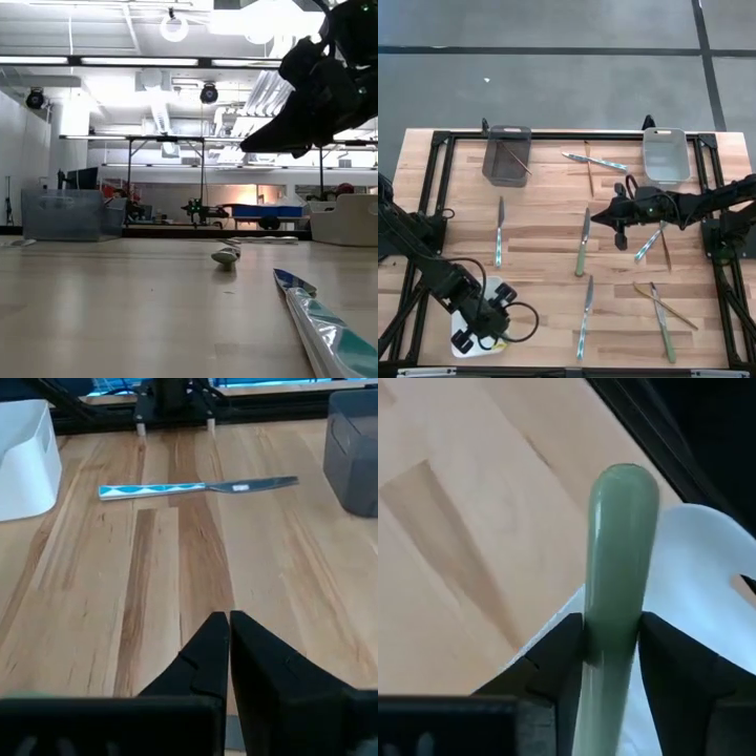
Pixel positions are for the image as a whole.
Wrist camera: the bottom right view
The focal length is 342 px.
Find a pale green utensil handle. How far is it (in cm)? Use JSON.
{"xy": [615, 536], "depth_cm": 8.3}
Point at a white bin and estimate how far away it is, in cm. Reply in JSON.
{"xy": [719, 588], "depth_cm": 18.3}
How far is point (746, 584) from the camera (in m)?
0.187
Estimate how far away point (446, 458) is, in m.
0.178
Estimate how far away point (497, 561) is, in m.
0.175
